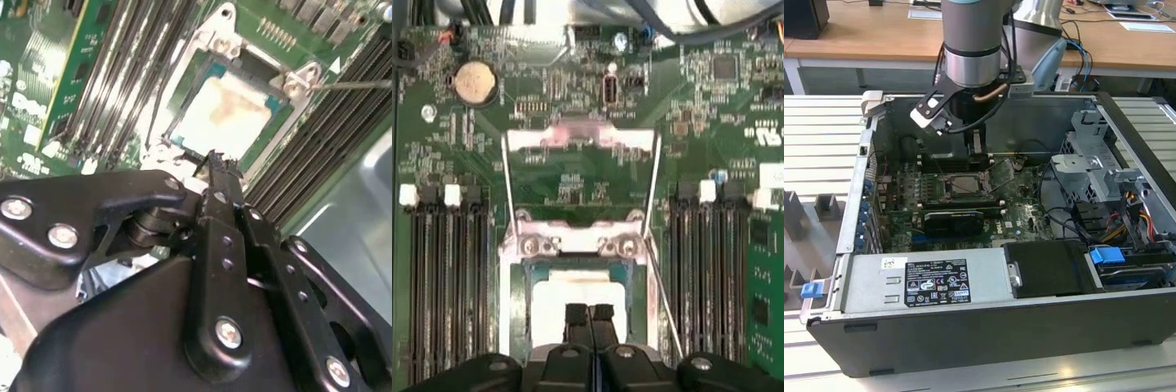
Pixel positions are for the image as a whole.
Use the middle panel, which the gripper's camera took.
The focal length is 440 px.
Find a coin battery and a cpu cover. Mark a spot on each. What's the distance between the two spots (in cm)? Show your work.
Coin battery: pixel (475, 82), depth: about 21.1 cm
Cpu cover: pixel (581, 130), depth: about 21.2 cm
Offset in the image plane: about 5.6 cm
Depth offset = 21.2 - 21.1 = 0.1 cm
Total distance = sqrt(offset in the image plane^2 + depth offset^2) = sqrt(5.6^2 + 0.1^2) = 5.6 cm
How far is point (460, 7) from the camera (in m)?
0.235
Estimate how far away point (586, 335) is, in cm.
13.3
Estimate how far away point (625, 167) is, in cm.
21.3
